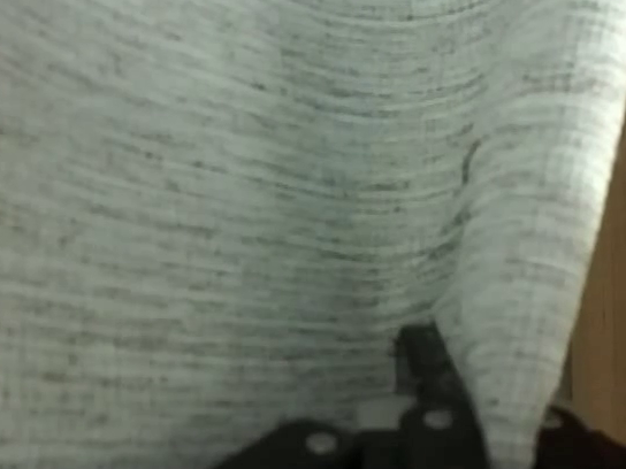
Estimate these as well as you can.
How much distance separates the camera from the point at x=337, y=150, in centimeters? roughly 17.6cm
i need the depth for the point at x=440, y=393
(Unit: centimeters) roughly 13.7cm
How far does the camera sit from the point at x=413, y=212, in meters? roughly 0.172m
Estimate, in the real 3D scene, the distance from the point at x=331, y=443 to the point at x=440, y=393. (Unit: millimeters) roughly 25mm
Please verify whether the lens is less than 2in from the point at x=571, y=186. no
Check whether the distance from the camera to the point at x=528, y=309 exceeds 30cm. no
